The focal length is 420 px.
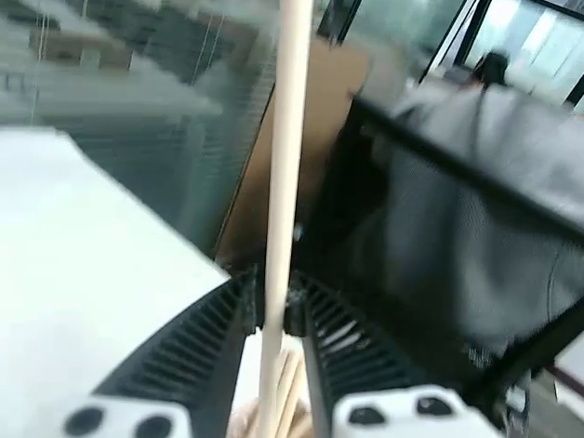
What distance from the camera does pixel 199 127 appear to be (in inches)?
33.08

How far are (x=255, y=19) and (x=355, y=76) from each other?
24.1 cm

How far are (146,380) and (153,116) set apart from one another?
29.18 inches

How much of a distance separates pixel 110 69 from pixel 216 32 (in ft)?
0.716

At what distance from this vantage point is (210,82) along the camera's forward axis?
2.690 ft

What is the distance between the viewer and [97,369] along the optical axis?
1.209 ft

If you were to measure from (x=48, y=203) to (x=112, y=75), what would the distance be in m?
0.270

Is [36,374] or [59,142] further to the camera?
[59,142]

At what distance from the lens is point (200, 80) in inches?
31.60

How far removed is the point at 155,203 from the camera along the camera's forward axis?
2.788ft

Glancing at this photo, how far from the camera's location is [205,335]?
3.89 inches

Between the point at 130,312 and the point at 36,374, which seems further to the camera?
the point at 130,312

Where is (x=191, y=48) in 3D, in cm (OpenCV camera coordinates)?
(-18.4, -31.0, 76.4)

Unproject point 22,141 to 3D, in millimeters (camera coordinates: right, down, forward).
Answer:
(-379, -109, 590)

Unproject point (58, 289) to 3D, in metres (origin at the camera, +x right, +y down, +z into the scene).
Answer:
(-0.232, 0.070, 0.418)

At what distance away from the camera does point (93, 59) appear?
64.8 cm

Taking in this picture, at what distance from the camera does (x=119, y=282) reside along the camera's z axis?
45.6 cm

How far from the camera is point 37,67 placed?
59.5 centimetres

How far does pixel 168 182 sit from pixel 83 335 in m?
0.496

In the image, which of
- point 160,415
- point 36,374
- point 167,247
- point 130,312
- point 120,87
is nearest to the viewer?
point 160,415

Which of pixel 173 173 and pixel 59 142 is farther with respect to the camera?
pixel 173 173

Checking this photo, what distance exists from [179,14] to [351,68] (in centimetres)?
35.9

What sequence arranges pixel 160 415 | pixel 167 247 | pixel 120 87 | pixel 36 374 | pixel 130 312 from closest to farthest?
pixel 160 415 → pixel 36 374 → pixel 130 312 → pixel 167 247 → pixel 120 87
